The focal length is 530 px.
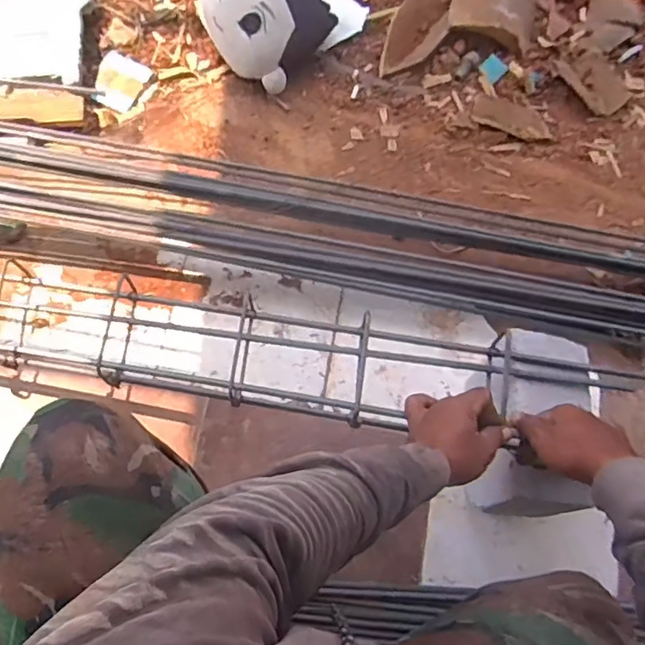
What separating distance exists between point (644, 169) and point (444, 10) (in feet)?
1.72

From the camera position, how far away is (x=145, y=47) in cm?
123.4

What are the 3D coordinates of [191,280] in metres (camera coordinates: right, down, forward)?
(-0.255, -0.071, 0.984)

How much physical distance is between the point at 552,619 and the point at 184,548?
1.503ft

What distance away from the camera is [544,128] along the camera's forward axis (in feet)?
3.91

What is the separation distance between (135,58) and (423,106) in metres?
0.64

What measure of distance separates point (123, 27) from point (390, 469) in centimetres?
121.7

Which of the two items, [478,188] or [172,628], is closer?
[172,628]

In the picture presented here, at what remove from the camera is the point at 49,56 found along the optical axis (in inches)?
44.97

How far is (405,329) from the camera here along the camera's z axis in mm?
998

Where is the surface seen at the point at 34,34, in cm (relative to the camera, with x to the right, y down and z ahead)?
(-63.2, -61.0, 115.8)

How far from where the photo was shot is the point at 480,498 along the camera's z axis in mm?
798

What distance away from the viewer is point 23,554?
320 millimetres

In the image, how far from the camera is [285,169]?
44.75 inches

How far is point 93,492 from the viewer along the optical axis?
1.097ft

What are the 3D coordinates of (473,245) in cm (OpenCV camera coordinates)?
(27.7, -13.5, 108.4)

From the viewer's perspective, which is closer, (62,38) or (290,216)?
(290,216)

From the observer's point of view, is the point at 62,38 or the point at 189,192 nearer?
the point at 189,192

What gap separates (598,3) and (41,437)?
1.42m

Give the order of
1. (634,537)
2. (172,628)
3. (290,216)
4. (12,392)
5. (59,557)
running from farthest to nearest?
1. (290,216)
2. (12,392)
3. (634,537)
4. (59,557)
5. (172,628)

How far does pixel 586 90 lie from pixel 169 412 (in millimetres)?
1054

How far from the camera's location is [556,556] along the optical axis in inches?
34.09

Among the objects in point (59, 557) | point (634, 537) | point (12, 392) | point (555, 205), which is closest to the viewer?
point (59, 557)
